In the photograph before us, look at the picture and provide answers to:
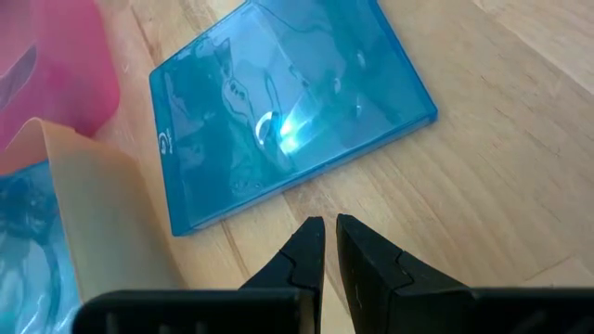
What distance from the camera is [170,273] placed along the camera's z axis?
20.1 centimetres

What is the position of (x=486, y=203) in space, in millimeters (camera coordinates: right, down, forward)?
(84, 15, 133)

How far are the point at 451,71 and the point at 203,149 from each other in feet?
0.499

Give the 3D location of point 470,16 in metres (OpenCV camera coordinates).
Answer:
(0.088, -0.080, 0.153)

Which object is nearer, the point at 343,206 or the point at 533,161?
the point at 533,161

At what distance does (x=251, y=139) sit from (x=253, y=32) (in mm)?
77

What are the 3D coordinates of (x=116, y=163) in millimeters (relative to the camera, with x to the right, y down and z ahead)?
(-141, -6, 230)

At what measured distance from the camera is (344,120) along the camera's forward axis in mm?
158

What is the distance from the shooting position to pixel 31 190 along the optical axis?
0.714 ft

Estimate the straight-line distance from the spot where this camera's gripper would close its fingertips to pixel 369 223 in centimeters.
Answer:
5.2

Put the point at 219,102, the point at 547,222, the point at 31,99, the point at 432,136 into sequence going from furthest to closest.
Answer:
the point at 31,99 → the point at 219,102 → the point at 432,136 → the point at 547,222

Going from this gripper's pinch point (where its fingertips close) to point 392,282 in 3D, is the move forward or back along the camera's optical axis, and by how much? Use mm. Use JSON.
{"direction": "back", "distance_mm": 49}

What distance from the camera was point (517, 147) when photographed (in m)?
0.132

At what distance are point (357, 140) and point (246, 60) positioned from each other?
3.88 inches

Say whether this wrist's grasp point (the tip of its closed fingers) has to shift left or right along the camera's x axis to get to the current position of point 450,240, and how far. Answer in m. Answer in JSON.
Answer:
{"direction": "right", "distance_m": 0.059}

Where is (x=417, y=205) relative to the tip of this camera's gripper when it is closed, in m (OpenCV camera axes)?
(0.047, -0.002, 0.036)

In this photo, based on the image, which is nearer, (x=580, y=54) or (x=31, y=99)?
(x=580, y=54)

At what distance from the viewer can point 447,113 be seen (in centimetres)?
14.8

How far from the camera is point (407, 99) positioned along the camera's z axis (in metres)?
0.146

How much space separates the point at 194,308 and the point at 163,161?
0.644ft

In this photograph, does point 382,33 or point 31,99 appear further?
point 31,99

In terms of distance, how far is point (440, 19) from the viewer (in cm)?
15.9

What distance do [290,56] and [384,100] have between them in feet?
0.223

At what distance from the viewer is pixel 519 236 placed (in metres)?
0.126

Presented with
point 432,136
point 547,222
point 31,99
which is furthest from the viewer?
point 31,99

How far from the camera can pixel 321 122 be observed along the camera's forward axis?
6.45 inches

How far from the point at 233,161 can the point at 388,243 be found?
12.6 centimetres
